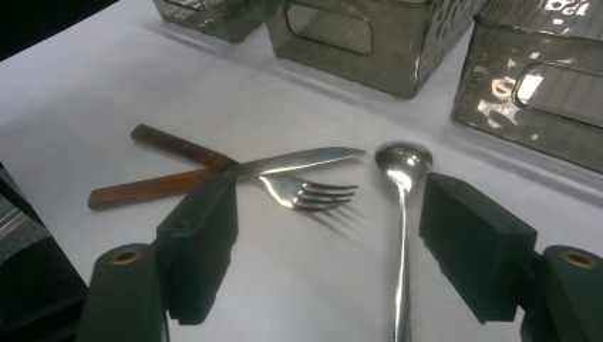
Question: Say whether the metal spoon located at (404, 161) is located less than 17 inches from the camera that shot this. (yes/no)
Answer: Yes.

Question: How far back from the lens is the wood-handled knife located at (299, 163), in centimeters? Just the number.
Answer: 21.9

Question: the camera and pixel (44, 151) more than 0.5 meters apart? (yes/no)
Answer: No.

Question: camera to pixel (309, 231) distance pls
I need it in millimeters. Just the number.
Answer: 193

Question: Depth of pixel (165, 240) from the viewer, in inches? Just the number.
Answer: 2.6

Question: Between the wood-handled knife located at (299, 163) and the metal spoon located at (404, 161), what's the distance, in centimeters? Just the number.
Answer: 7.2

